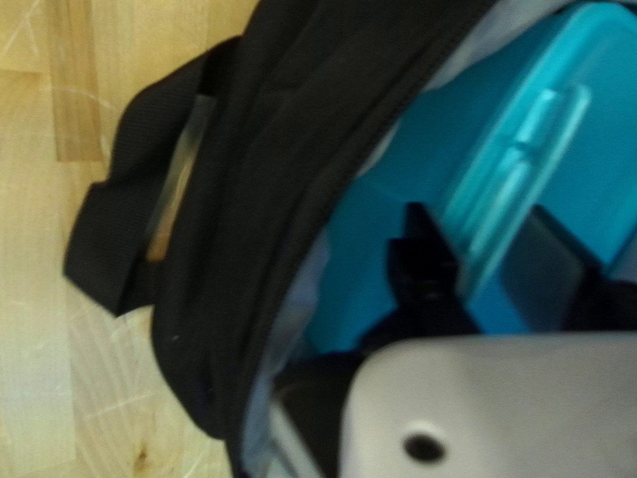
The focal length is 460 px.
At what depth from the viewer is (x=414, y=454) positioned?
0.071 metres

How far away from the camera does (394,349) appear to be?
94mm

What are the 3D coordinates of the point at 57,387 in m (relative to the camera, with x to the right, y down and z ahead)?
(-0.121, 0.069, 0.209)

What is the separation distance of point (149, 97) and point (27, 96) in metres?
0.041

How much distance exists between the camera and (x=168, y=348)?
20.6 cm

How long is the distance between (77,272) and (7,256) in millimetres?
26

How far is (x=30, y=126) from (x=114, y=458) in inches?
7.10

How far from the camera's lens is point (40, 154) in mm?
165

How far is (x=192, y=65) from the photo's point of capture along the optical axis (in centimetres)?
17.4

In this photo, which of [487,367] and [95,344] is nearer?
[487,367]

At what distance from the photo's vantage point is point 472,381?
0.084 meters

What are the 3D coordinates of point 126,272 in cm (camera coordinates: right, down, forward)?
(-8.1, 1.4, 19.1)

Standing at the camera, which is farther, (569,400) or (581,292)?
(581,292)

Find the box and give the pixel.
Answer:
(626, 146)

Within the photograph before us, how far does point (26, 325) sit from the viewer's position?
189mm

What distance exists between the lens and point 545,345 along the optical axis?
93mm

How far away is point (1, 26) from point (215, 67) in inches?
2.82

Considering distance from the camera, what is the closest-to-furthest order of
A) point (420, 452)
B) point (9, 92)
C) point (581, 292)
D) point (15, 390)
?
point (420, 452), point (581, 292), point (9, 92), point (15, 390)
